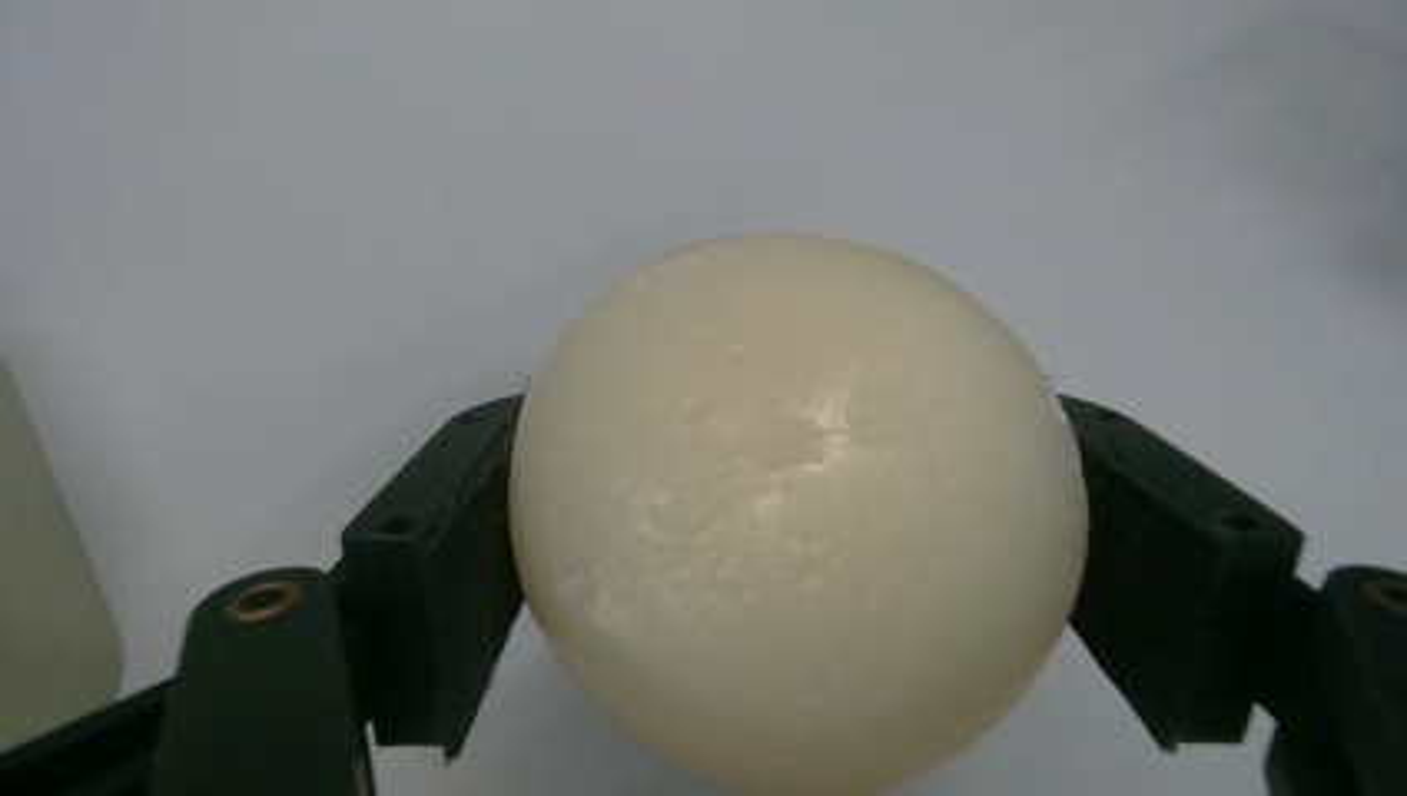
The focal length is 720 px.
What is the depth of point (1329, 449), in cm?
17.4
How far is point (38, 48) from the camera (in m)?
0.241
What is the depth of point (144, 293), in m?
0.191
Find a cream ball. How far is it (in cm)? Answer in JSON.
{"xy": [798, 499], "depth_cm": 6.8}
